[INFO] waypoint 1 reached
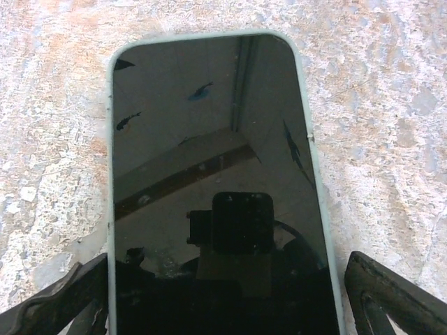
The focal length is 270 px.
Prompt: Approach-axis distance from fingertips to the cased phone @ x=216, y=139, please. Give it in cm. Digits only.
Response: 2.0

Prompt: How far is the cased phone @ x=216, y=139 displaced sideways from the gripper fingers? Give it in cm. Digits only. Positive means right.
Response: -0.6

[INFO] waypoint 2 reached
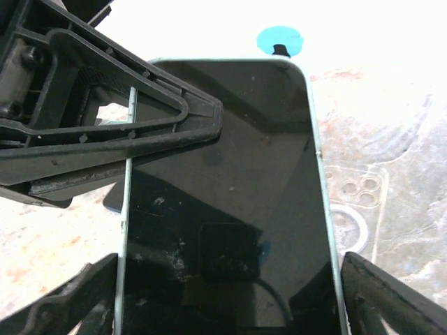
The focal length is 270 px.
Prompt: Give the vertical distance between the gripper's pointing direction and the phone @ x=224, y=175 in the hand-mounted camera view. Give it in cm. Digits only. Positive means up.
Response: 2.7

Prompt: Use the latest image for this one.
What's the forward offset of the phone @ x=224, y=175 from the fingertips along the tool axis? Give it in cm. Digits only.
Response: 1.8

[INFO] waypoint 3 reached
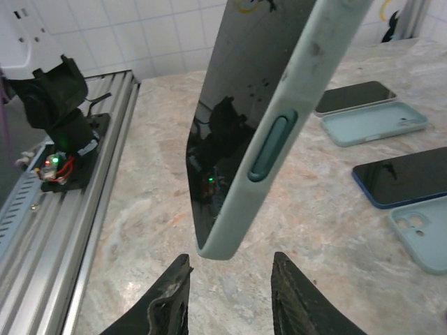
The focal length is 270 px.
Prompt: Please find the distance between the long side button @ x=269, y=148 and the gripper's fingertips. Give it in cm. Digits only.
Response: 4.9

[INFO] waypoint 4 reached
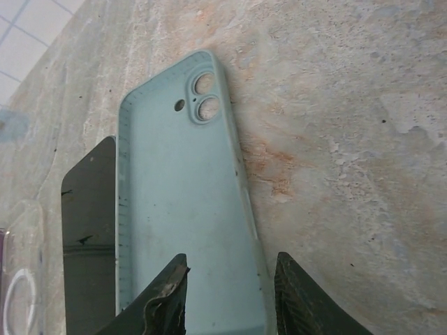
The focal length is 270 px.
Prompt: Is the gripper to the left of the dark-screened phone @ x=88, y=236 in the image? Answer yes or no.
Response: no

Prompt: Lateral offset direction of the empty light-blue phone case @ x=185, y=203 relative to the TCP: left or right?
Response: left

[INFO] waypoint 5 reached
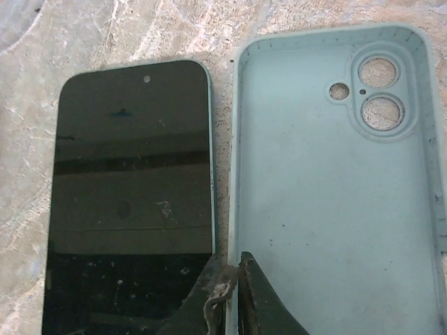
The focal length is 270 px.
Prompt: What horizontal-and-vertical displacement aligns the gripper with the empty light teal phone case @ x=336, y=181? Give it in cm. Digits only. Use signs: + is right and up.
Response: [4.1, 2.1]

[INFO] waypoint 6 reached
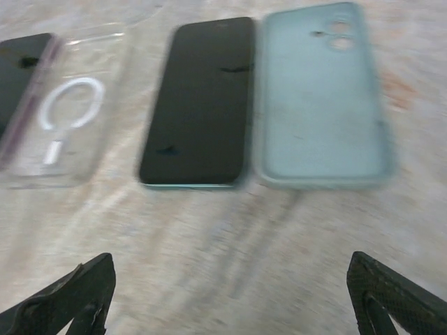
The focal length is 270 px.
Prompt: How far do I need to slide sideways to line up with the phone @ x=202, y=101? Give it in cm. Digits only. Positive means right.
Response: -1.9

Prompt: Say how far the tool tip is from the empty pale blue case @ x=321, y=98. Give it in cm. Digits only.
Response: 13.1

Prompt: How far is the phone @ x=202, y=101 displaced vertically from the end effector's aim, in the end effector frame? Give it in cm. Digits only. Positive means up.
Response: 3.2

